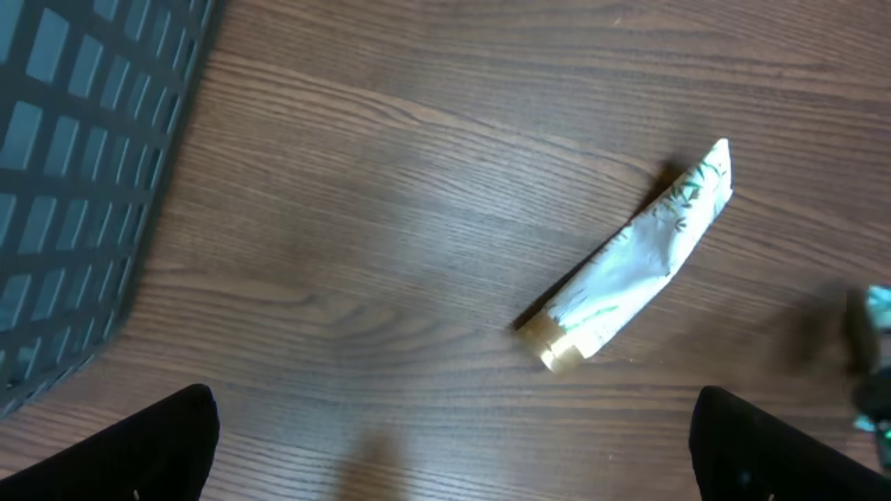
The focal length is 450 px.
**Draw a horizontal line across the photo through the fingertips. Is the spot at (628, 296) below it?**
no

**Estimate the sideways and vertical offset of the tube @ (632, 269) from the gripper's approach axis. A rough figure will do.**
5 inches to the right, 3 inches down

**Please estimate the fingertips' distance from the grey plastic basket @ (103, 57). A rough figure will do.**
9 inches

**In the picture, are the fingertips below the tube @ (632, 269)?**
yes

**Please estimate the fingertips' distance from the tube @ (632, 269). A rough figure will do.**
11 inches

